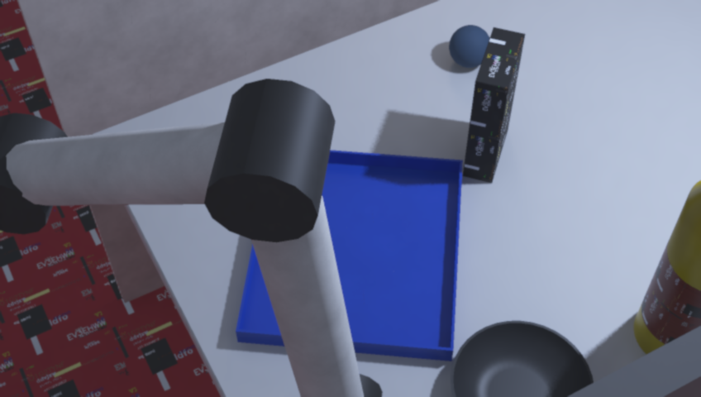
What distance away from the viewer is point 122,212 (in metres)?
1.851

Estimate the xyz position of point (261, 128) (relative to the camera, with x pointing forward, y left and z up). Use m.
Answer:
(0.596, 0.051, 0.040)

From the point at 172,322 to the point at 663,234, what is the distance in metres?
1.101

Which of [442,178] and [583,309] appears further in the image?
[442,178]

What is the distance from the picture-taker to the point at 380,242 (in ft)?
4.002

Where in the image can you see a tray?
(383,255)

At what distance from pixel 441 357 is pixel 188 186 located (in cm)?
54.9

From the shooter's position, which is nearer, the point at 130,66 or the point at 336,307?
the point at 336,307

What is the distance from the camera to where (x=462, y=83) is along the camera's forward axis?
1.375m

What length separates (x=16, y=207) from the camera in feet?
2.667

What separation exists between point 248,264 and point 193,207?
110 millimetres

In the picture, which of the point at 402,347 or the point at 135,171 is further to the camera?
the point at 402,347

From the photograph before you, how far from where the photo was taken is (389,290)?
1180mm

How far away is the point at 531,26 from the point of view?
143.9cm

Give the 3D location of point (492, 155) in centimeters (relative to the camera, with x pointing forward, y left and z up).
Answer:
(123.4, -17.0, 5.1)

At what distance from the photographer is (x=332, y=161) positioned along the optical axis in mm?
1291

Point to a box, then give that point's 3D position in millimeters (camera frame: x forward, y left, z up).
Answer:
(493, 103), at (1163, -161, 107)

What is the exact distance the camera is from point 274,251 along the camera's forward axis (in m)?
0.657

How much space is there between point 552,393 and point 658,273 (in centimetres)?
17.1
